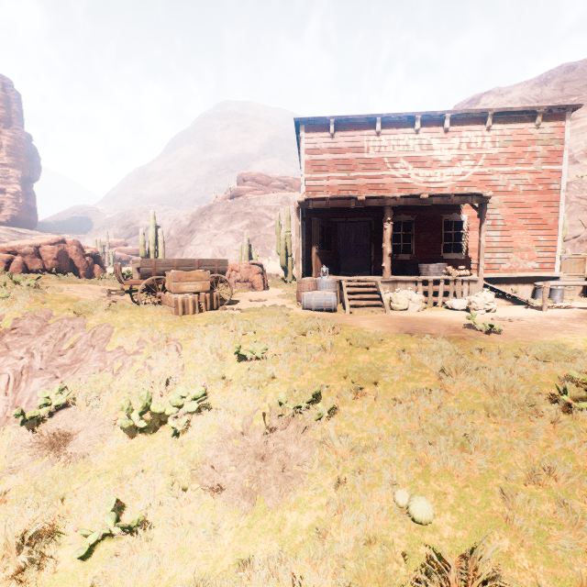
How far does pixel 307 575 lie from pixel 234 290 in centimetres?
1249

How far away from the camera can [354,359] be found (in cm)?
552

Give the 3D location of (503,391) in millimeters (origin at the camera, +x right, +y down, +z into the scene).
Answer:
(2961, 1374, 4129)

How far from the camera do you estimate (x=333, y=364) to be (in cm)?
549

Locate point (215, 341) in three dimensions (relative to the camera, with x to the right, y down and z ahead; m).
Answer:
(-1.66, 1.02, 6.22)

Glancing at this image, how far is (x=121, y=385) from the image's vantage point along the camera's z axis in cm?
549

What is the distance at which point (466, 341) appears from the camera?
239 inches

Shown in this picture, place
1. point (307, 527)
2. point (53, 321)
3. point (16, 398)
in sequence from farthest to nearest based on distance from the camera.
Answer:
point (53, 321) > point (16, 398) > point (307, 527)

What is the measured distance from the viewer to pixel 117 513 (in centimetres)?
331

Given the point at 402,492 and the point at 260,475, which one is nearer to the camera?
the point at 402,492

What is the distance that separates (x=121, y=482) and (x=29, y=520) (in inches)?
36.8

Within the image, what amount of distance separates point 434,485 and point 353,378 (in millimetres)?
2072

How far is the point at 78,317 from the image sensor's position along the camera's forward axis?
6.97 metres

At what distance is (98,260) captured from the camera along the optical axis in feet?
53.6

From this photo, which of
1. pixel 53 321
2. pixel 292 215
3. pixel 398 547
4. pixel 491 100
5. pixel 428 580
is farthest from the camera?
pixel 491 100

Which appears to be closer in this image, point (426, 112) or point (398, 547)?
point (398, 547)

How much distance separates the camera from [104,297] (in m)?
9.43

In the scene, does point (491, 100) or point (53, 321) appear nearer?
point (53, 321)

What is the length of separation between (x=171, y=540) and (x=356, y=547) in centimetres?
186

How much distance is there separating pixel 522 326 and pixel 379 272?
553 cm

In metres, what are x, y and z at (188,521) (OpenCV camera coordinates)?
(-1.10, 2.38, 3.07)

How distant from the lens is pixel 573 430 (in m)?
3.35

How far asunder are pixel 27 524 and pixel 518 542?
5.07 meters
